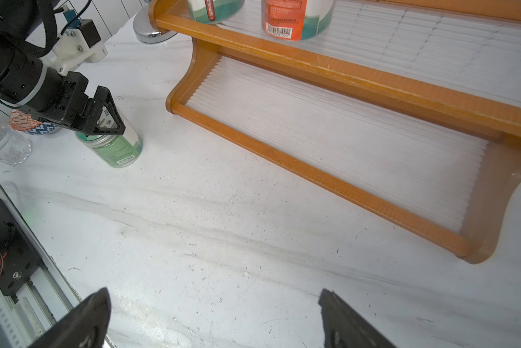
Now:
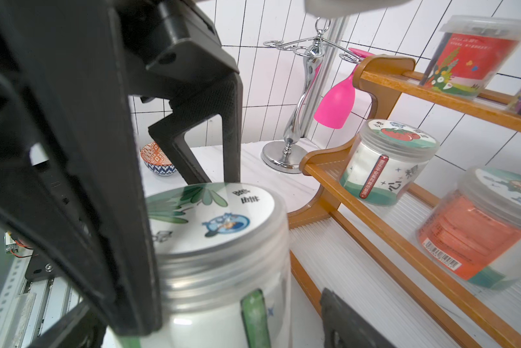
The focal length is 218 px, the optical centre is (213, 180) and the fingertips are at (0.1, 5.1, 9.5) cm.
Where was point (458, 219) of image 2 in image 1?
out of view
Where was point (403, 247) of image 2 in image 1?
[259, 48]
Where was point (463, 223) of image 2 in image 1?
out of view
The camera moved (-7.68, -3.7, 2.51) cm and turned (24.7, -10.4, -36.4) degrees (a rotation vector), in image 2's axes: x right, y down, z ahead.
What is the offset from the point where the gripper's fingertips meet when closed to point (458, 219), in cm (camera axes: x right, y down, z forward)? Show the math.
Same point in image 1: out of view, so can't triangulate
Estimated depth ~ 21.4 cm
Right of the camera ~ 24.2 cm
Down from the camera ~ 3.5 cm
Offset = (right, down, depth) - fingertips = (24.2, 3.5, 21.4) - (0.1, 5.1, 9.5) = (24.1, -1.6, 11.9) cm
Is that point where the fingertips would close? no
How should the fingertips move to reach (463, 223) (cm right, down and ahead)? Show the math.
Same point in image 1: out of view, so can't triangulate
Estimated depth ~ 21.1 cm
Right of the camera ~ 24.3 cm
Down from the camera ~ 3.9 cm
Offset = (right, down, depth) - fingertips = (24.3, 3.9, 21.1) - (0.1, 5.1, 9.5) = (24.2, -1.2, 11.6) cm
Is that point where the fingertips would close? no
